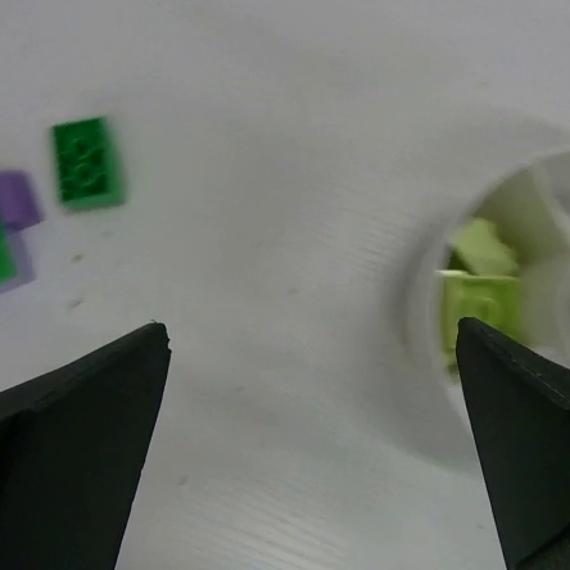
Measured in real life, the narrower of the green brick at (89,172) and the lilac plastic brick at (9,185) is the lilac plastic brick.
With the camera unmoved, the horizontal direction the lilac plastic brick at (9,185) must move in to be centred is right.
